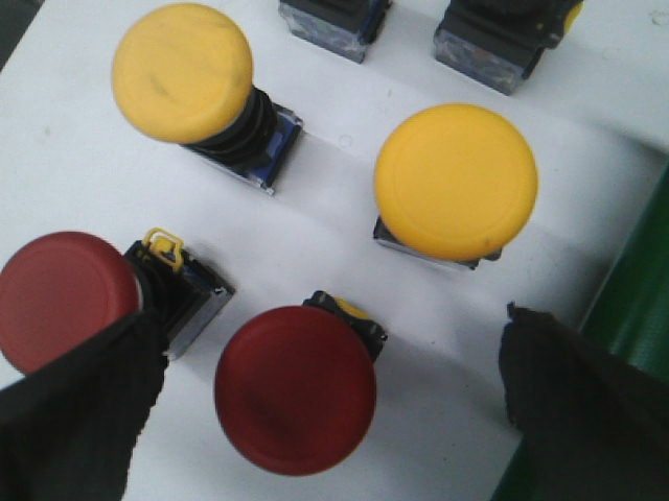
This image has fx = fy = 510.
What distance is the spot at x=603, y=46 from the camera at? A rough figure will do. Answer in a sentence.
The depth at the spot at x=603, y=46 is 196 mm.
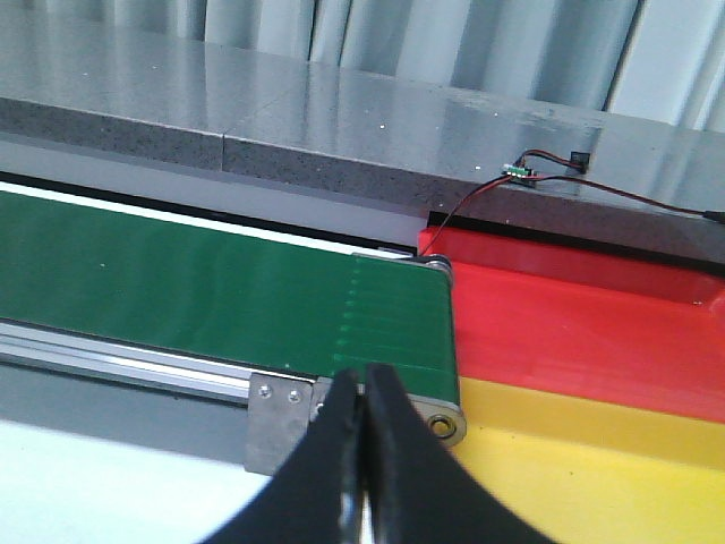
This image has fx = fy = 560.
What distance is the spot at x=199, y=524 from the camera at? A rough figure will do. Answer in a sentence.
The depth at the spot at x=199, y=524 is 286 mm.
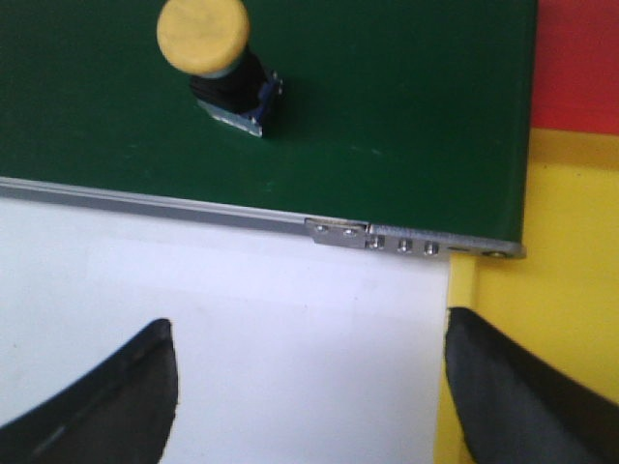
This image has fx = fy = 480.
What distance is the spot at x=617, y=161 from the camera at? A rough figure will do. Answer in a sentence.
The depth at the spot at x=617, y=161 is 299 mm.
